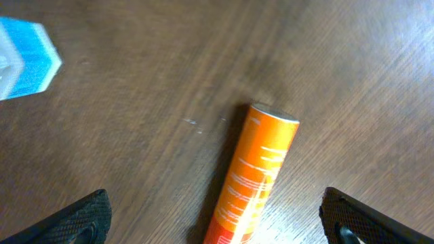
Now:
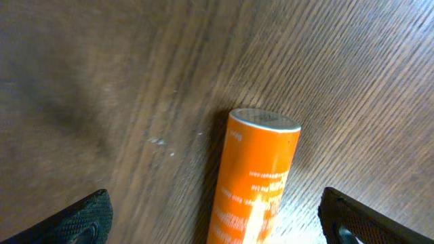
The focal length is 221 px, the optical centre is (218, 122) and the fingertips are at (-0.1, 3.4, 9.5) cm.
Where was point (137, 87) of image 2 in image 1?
[184, 78]
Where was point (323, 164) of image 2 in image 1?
[310, 153]
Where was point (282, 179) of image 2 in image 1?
[282, 155]
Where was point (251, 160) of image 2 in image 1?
[264, 139]
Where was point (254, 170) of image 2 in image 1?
[265, 146]
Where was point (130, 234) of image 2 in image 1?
[154, 193]
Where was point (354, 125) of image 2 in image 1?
[336, 127]
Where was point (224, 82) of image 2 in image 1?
[248, 84]
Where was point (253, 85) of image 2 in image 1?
[269, 89]
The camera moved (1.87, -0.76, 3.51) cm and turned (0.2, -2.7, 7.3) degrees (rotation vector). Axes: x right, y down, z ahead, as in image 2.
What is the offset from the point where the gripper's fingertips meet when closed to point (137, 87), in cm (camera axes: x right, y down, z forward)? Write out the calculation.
Same point in image 1: (184, 78)
Lens distortion: small
Corrected for the turn = (184, 78) rotated by (-0.2, 2.7, -7.3) degrees = (189, 83)
Disparity in x = 189 - 137 = 52 px
Pixels from centre = 189 - 218 = -29 px
Depth = (focal length * move right - pixels from centre * move ahead) / disparity = (221 * 1.87 - (-29) * 3.51) / 52 = (413.27 - (-101.79)) / 52 = 515.06 / 52 = 9.9 cm
Right of the camera = (x - centre x) * depth / focal length = (137 - 218) * 9.9 / 221 = -3.6 cm
Down from the camera = (y - centre y) * depth / focal length = (87 - 122) * 9.9 / 221 = -1.6 cm
Offset = (right, down, depth) - fingertips = (-3.6, -1.6, 9.9) - (-0.1, 3.4, 9.5) = (-3.5, -5.0, 0.4) cm
Would the fingertips close on that exact spot? no
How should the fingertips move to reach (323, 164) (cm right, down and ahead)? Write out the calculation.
Same point in image 1: (310, 153)
Lens distortion: small
Corrected for the turn = (310, 153) rotated by (-0.2, 2.7, -7.3) degrees = (326, 142)
Disparity in y = 142 - 164 = -22 px
Pixels from centre = 142 - 122 = 20 px
Depth = (focal length * move down - pixels from centre * move ahead) / disparity = (221 * (-0.76) - 20 * 3.51) / (-22) = (-167.96 - 70.2) / (-22) = -238.16 / (-22) = 10.8 cm
Right of the camera = (x - centre x) * depth / focal length = (323 - 218) * 10.8 / 221 = 5.1 cm
Down from the camera = (y - centre y) * depth / focal length = (164 - 122) * 10.8 / 221 = 2.1 cm
Offset = (right, down, depth) - fingertips = (5.1, 2.1, 10.8) - (-0.1, 3.4, 9.5) = (5.2, -1.3, 1.3) cm
Would the fingertips close on that exact spot? no
